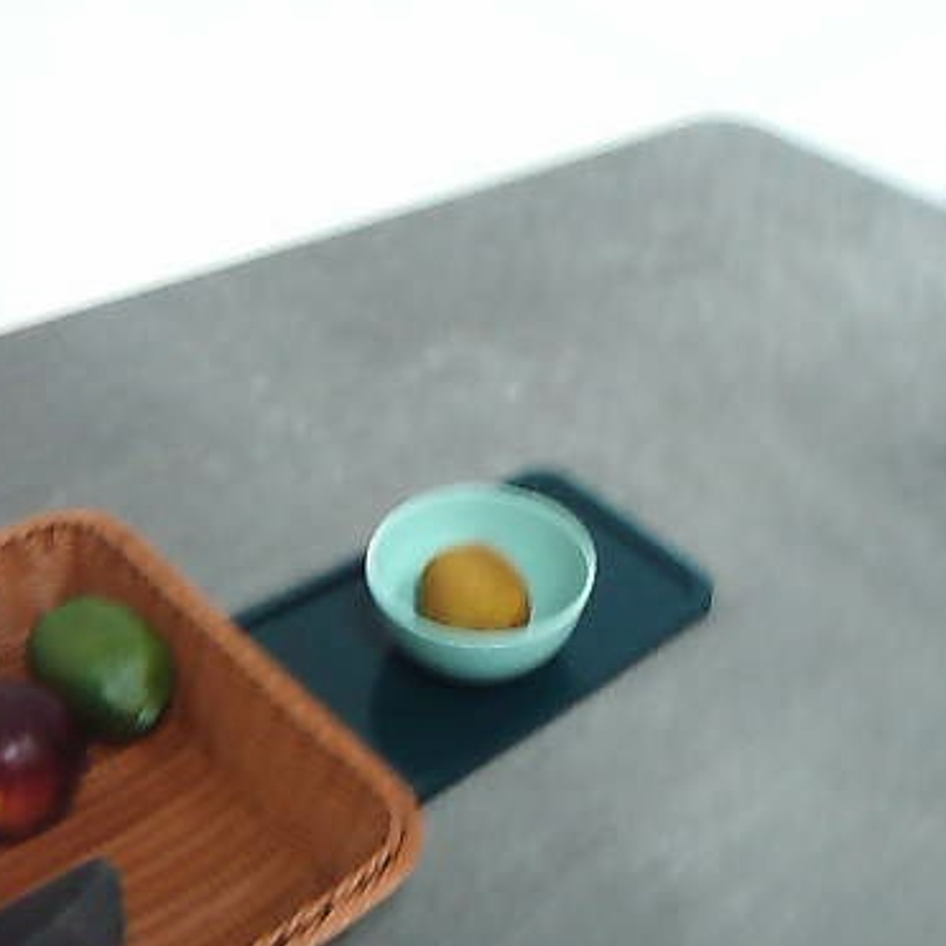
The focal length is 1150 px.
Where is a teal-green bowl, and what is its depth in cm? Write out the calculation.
Pixel: (521, 523)
Edges: (368, 583), (592, 583)
Apparent span = 592 - 368 = 224 px
True span ~ 12.2 cm
Depth = focal length * true span / apparent span = 1150 * 12.2 / 224 = 62.6 cm
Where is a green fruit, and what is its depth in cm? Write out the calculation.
Pixel: (95, 651)
Edges: (50, 609), (159, 717)
Apparent span = sqrt((159 - 50)**2 + (717 - 609)**2) = 153 px
True span ~ 7.4 cm
Depth = focal length * true span / apparent span = 1150 * 7.4 / 153 = 55.6 cm
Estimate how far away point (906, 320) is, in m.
0.967
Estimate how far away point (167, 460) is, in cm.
75.2
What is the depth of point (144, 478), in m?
0.736
